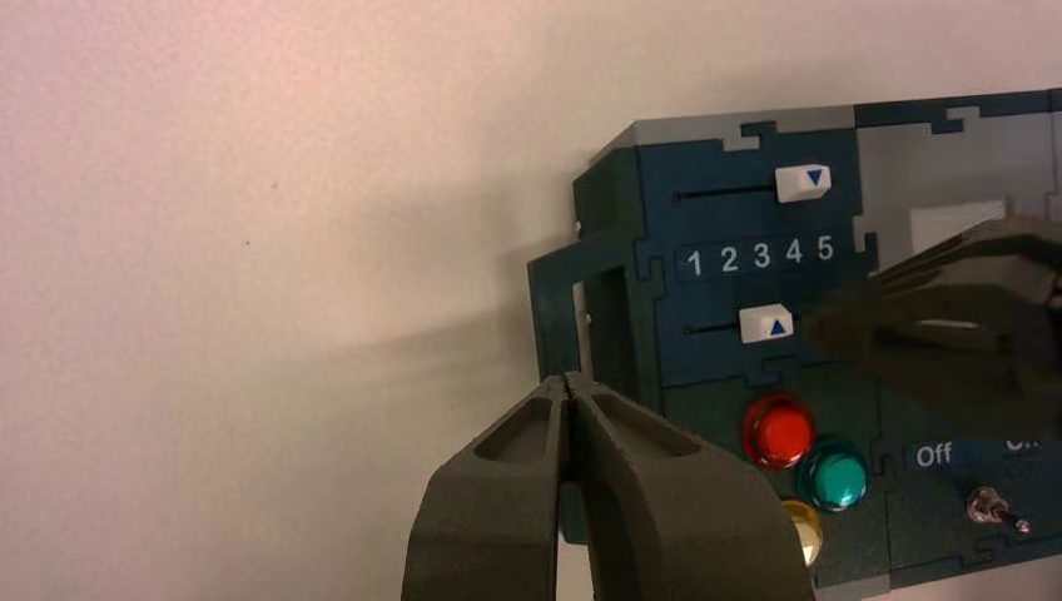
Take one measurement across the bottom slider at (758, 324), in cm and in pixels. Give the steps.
Actual size: about 2.0 cm
Opposite edges: (739, 327), (792, 319)
Apparent size = sqrt((792 - 739)^2 + (327 - 319)^2) = 54 px
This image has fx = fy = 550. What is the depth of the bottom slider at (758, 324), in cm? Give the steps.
Distance from the camera = focal length * actual size / apparent size = 550 * 2.0 / 54 = 20.4 cm
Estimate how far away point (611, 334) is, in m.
0.238
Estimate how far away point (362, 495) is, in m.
0.293
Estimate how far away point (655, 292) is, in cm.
22.0
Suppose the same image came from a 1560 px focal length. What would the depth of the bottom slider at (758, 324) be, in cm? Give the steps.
Distance from the camera = focal length * actual size / apparent size = 1560 * 2.0 / 54 = 57.8 cm
